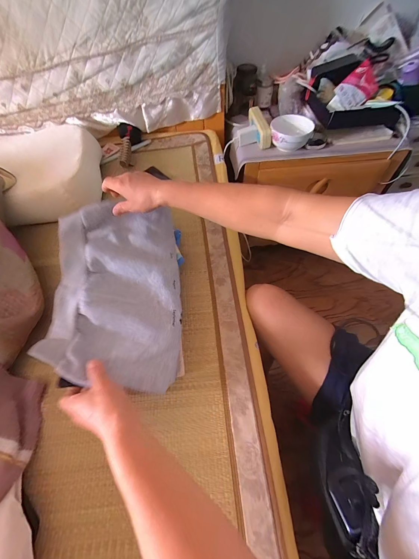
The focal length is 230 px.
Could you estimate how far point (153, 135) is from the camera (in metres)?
0.790

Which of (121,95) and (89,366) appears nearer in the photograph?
(89,366)

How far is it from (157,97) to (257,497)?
972 mm

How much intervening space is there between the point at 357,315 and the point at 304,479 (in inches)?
24.14

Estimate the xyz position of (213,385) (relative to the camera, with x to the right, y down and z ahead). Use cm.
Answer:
(0.8, 19.3, 43.0)

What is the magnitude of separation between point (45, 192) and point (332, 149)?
839 mm

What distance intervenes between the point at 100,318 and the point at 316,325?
411 millimetres

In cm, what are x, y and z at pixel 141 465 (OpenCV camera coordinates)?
(-7.3, 19.8, 25.1)

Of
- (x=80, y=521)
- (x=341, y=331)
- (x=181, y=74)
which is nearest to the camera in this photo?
(x=80, y=521)

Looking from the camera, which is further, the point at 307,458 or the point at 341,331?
the point at 307,458

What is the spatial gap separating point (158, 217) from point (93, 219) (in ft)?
0.430

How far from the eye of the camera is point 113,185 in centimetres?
43.4

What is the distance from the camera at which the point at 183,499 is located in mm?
239

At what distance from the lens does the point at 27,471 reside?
1.215 feet

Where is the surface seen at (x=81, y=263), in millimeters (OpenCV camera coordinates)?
(-238, -30, 437)

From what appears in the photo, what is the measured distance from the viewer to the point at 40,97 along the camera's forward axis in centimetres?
68.7

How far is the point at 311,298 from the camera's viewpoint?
99.5cm

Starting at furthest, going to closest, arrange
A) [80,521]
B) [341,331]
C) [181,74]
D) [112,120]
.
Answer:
[112,120] > [181,74] > [341,331] > [80,521]

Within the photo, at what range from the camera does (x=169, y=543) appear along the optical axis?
20.5 cm

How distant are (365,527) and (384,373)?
20.8cm

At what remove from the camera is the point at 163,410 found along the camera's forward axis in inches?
16.07

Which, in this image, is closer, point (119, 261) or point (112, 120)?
point (119, 261)

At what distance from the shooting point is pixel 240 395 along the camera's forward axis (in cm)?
42.1
